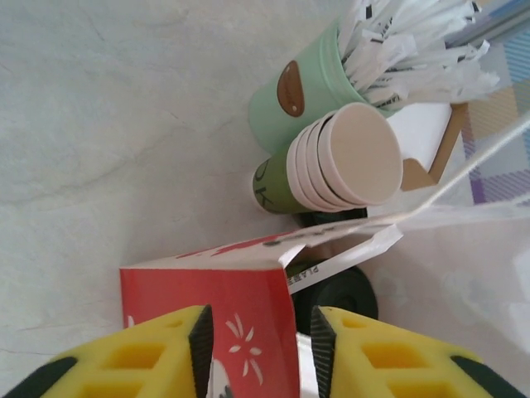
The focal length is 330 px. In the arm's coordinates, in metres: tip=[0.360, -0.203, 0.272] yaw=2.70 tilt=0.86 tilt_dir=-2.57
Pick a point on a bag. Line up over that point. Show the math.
Bag: pixel (248, 298)
Going straight down, the gripper lands at: (263, 323)
Offset right in the picture: about 0.000 m
Offset up in the picture: about 0.007 m
Picture right, in the arm's axes = (cos(yaw), sin(yaw)) = (cos(2.70), sin(2.70)) = (-0.904, 0.427)
Picture up, in the arm's axes = (-sin(yaw), cos(yaw)) = (-0.427, -0.904)
Move = offset right * picture right + offset up * picture up = 0.000 * (-0.904, 0.427) + 0.007 * (-0.427, -0.904) = (-0.003, -0.006) m
New position = tip + move = (0.360, -0.203) + (-0.003, -0.006) = (0.357, -0.209) m
Length of the move = sqrt((-0.003)^2 + (-0.006)^2) = 0.007 m
Lined up before the move (within 0.02 m)? 0.007 < 0.02, so yes
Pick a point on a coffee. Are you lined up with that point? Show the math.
Coffee: pixel (272, 189)
Going straight down, the gripper lands at: (263, 323)
Offset right in the picture: about 0.126 m
Offset up in the picture: about 0.103 m
Picture right, in the arm's axes = (cos(yaw), sin(yaw)) = (cos(2.70), sin(2.70)) = (-0.904, 0.427)
Picture up, in the arm's axes = (-sin(yaw), cos(yaw)) = (-0.427, -0.904)
Move = offset right * picture right + offset up * picture up = 0.126 * (-0.904, 0.427) + 0.103 * (-0.427, -0.904) = (-0.158, -0.039) m
New position = tip + move = (0.360, -0.203) + (-0.158, -0.039) = (0.202, -0.242) m
Length of the move = sqrt((-0.158)^2 + (-0.039)^2) = 0.163 m
Lined up (within 0.02 m)? 0.163 >= 0.02, so no
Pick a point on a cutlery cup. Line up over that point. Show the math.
Cutlery cup: pixel (306, 91)
Going straight down, the gripper lands at: (263, 323)
Offset right in the picture: about 0.133 m
Offset up in the picture: about 0.189 m
Picture right, in the arm's axes = (cos(yaw), sin(yaw)) = (cos(2.70), sin(2.70)) = (-0.904, 0.427)
Picture up, in the arm's axes = (-sin(yaw), cos(yaw)) = (-0.427, -0.904)
Move = offset right * picture right + offset up * picture up = 0.133 * (-0.904, 0.427) + 0.189 * (-0.427, -0.904) = (-0.201, -0.114) m
New position = tip + move = (0.360, -0.203) + (-0.201, -0.114) = (0.159, -0.317) m
Length of the move = sqrt((-0.201)^2 + (-0.114)^2) = 0.231 m
Lined up before the move (within 0.02 m)? 0.231 >= 0.02, so no
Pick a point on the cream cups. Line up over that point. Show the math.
Cream cups: pixel (348, 158)
Going straight down, the gripper lands at: (263, 323)
Offset right in the picture: about 0.168 m
Offset up in the picture: about 0.122 m
Picture right, in the arm's axes = (cos(yaw), sin(yaw)) = (cos(2.70), sin(2.70)) = (-0.904, 0.427)
Picture up, in the arm's axes = (-sin(yaw), cos(yaw)) = (-0.427, -0.904)
Move = offset right * picture right + offset up * picture up = 0.168 * (-0.904, 0.427) + 0.122 * (-0.427, -0.904) = (-0.204, -0.039) m
New position = tip + move = (0.360, -0.203) + (-0.204, -0.039) = (0.156, -0.242) m
Length of the move = sqrt((-0.204)^2 + (-0.039)^2) = 0.208 m
Lined up before the move (within 0.02 m)? 0.208 >= 0.02, so no
